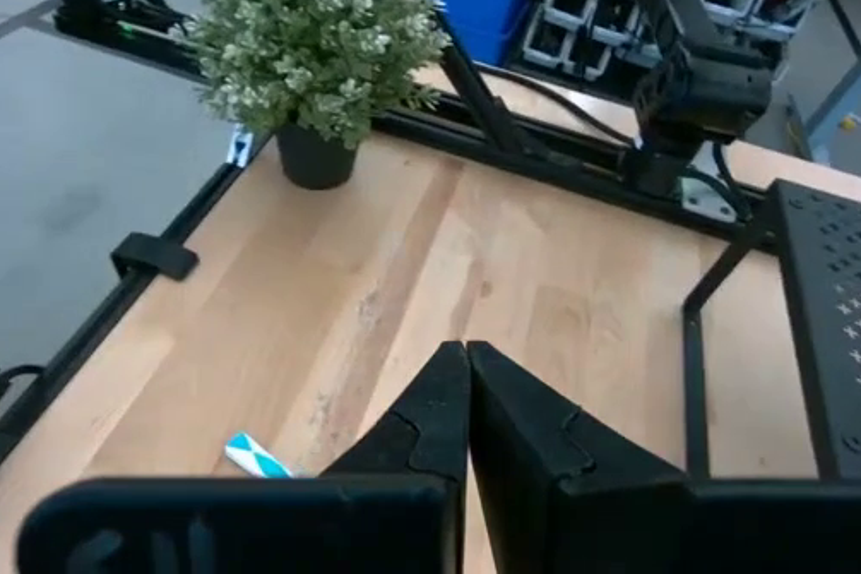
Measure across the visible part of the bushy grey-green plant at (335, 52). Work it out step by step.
True span ≈ 17.2 cm
Edge pixels: (197, 52), (440, 52)
Apparent span = 440 - 197 = 243 px
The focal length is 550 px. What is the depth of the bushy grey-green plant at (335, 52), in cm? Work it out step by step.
Depth = focal length × true span / apparent span = 550 × 17.2 / 243 = 38.9 cm
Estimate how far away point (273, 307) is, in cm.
41.0
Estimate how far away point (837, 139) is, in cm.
234.1
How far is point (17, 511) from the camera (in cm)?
30.1
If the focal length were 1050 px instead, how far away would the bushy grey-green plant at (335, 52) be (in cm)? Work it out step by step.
Depth = focal length × true span / apparent span = 1050 × 17.2 / 243 = 74.3 cm
